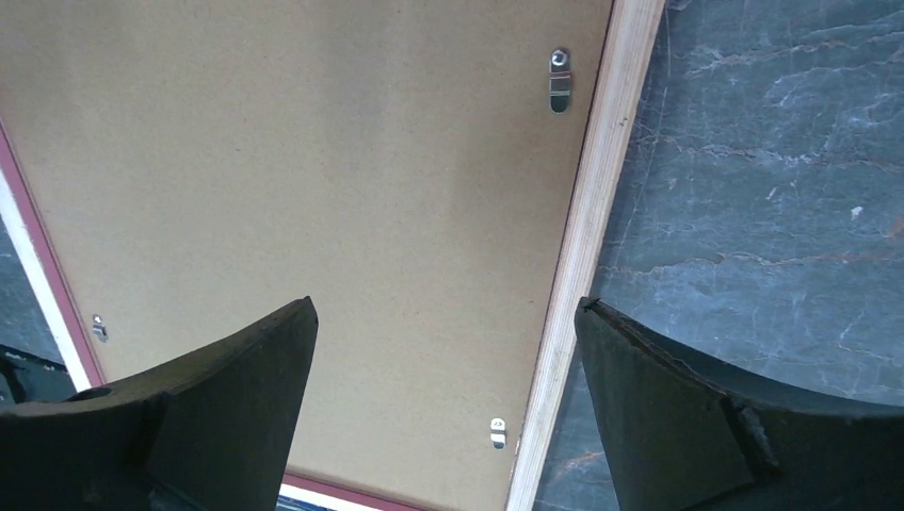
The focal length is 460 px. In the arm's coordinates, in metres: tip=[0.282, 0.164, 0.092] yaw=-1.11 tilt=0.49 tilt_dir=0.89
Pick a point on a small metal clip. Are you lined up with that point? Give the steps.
Small metal clip: at (560, 59)
Going straight down, the gripper lands at: (483, 218)
Error right in the image ≈ 0.029 m
Error up in the image ≈ 0.072 m
Image right, in the arm's axes = (cos(yaw), sin(yaw)) = (cos(-1.11), sin(-1.11)) = (0.445, -0.896)
Image up, in the arm's axes = (-sin(yaw), cos(yaw)) = (0.896, 0.445)
Move = error right · image right + error up · image up = 0.029 · (0.445, -0.896) + 0.072 · (0.896, 0.445) = (0.077, 0.006) m
Goal = tip + move = (0.282, 0.164) + (0.077, 0.006) = (0.359, 0.170) m
Distance to move = √(0.077² + 0.006²) = 0.077 m
Lined up (within 0.02 m)? 0.077 ≥ 0.02, so no
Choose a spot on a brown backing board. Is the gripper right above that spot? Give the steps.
Brown backing board: at (280, 151)
Going straight down, the gripper lands at: (483, 218)
Error right in the image ≈ -0.103 m
Error up in the image ≈ 0.028 m
Image right, in the arm's axes = (cos(yaw), sin(yaw)) = (cos(-1.11), sin(-1.11)) = (0.445, -0.896)
Image up, in the arm's axes = (-sin(yaw), cos(yaw)) = (0.896, 0.445)
Move = error right · image right + error up · image up = -0.103 · (0.445, -0.896) + 0.028 · (0.896, 0.445) = (-0.021, 0.105) m
Goal = tip + move = (0.282, 0.164) + (-0.021, 0.105) = (0.261, 0.269) m
Distance to move = √((-0.021)² + 0.105²) = 0.107 m
Lined up (within 0.02 m)? 0.107 ≥ 0.02, so no
